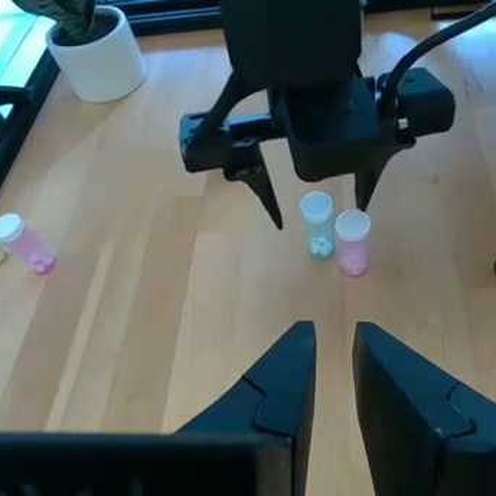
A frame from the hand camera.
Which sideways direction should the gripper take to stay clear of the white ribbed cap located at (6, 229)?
Right
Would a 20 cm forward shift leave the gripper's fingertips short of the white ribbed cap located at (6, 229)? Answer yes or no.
Yes
